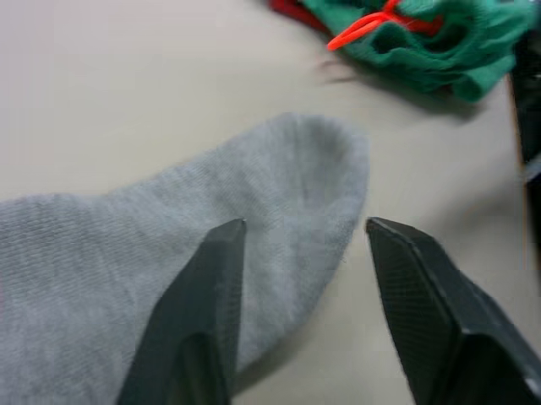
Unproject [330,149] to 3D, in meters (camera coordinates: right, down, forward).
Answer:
(0.023, -0.020, 0.129)

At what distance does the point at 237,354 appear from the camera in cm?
7.0

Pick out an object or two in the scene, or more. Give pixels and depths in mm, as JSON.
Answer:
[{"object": "sock", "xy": [151, 245], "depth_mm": 99}]

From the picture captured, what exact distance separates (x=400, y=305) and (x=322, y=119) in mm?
86

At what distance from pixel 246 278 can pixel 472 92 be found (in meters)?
0.218

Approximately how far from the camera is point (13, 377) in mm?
77

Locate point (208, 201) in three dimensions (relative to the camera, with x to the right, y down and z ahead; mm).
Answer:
(-21, 0, 114)

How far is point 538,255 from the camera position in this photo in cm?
16.3

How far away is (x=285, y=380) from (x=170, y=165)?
3.42 inches

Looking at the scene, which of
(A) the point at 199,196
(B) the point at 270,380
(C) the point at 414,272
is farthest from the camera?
(A) the point at 199,196

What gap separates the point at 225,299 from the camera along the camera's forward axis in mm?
64

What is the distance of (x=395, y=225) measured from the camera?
0.085m

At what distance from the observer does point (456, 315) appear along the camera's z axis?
5.7 cm

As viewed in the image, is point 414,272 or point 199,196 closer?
point 414,272

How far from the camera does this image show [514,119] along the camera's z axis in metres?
0.248

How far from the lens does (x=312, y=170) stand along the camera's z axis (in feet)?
0.413

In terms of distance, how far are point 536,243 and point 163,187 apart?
7.22 inches

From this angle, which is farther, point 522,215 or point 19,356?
point 522,215
